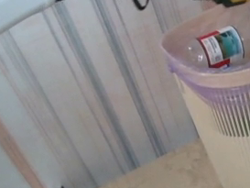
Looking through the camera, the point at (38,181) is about 85.8 cm away.
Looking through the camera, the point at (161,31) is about 79.4 cm away.
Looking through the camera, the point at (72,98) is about 80.5 cm away.
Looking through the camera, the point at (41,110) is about 79.8 cm away.
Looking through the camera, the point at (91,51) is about 77.6 cm away.
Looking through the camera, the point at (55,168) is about 85.5 cm away.
